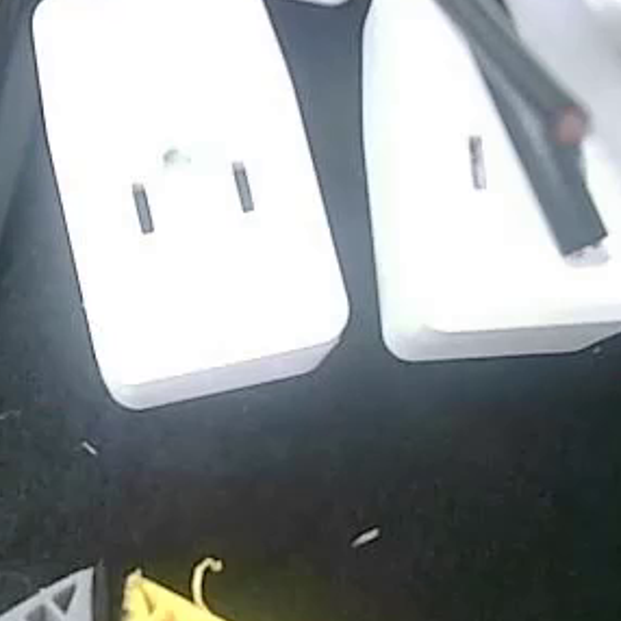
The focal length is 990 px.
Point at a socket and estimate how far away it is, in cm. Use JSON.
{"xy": [183, 211], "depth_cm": 11.9}
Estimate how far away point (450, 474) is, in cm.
13.5
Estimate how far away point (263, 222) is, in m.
0.119
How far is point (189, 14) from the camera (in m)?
0.122
